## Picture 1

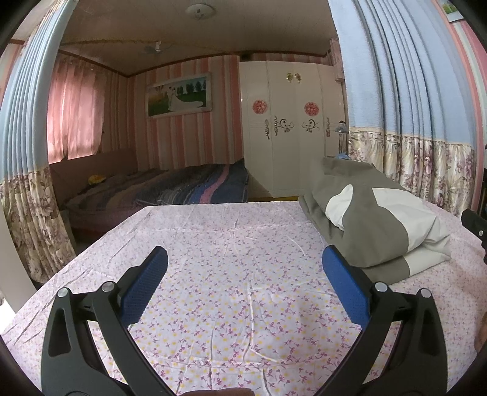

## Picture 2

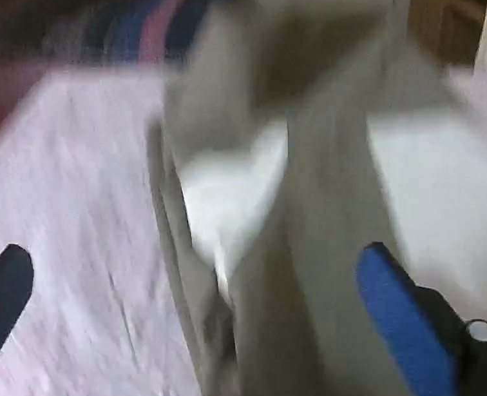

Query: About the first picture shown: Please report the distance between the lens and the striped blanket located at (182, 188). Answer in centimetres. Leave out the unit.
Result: 165
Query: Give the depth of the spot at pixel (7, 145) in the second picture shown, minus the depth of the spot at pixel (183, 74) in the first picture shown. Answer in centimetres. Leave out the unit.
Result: -244
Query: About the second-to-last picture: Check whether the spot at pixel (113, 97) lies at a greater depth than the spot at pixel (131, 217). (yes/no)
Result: Yes.
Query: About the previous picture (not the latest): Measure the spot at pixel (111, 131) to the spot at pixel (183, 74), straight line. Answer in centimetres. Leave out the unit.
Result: 167
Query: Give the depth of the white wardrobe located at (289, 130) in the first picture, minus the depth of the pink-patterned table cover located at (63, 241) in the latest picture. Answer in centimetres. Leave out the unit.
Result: 225
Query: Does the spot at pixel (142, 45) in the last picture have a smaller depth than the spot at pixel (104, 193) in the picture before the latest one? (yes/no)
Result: Yes.
